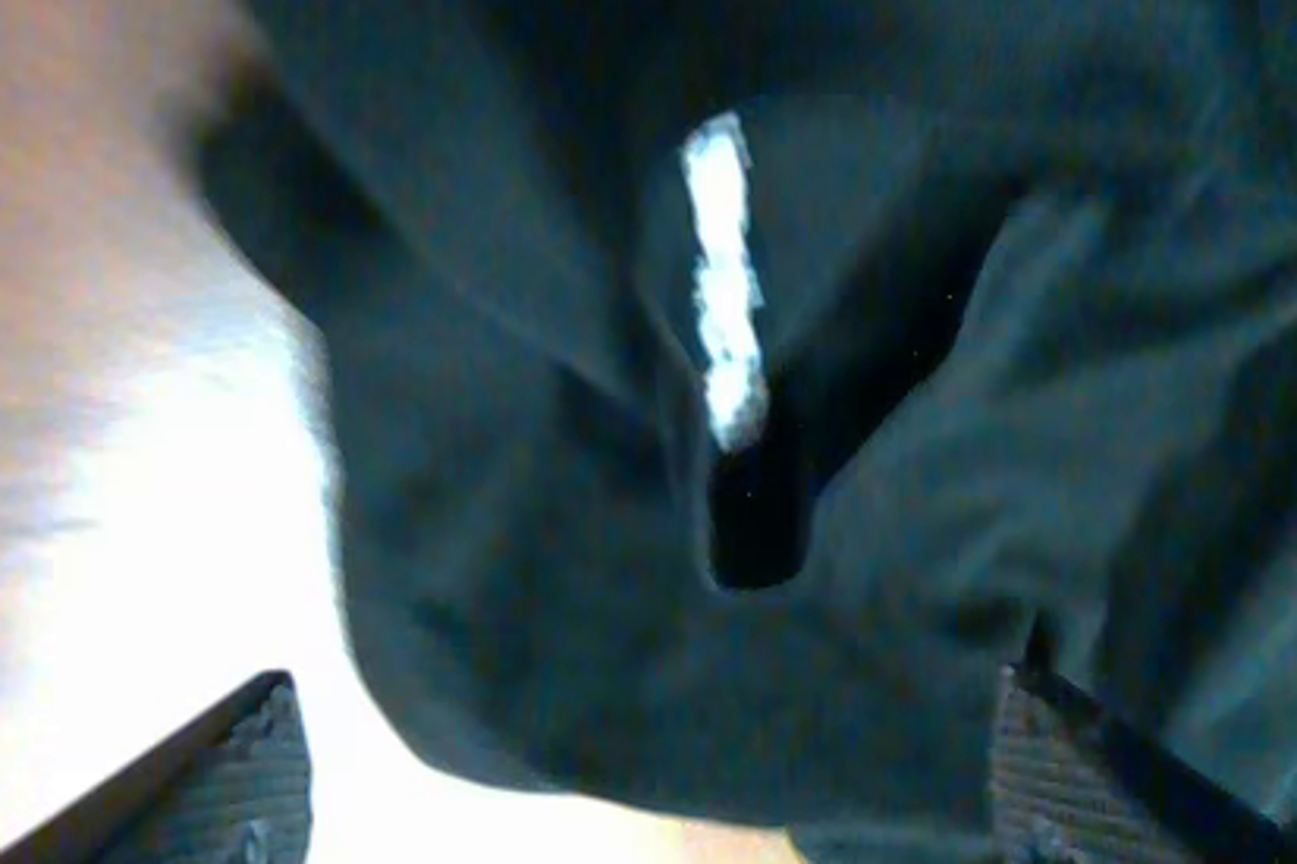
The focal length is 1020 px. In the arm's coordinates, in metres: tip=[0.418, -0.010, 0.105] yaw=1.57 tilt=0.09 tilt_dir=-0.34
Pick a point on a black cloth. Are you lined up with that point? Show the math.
Black cloth: pixel (1182, 64)
Where the gripper would land: (671, 323)
Error right in the image: about 0.067 m
Error up in the image: about 0.042 m
Image right, in the arm's axes = (cos(yaw), sin(yaw)) = (cos(1.57), sin(1.57)) = (0.001, 1.000)
Image up, in the arm's axes = (-sin(yaw), cos(yaw)) = (-1.000, 0.001)
Move = error right * image right + error up * image up = 0.067 * (0.001, 1.000) + 0.042 * (-1.000, 0.001) = (-0.042, 0.067) m
Target = tip + move = (0.418, -0.010) + (-0.042, 0.067) = (0.376, 0.057) m
Distance to move = sqrt((-0.042)^2 + 0.067^2) = 0.079 m
Lined up (within 0.02 m)? 0.079 >= 0.02, so no
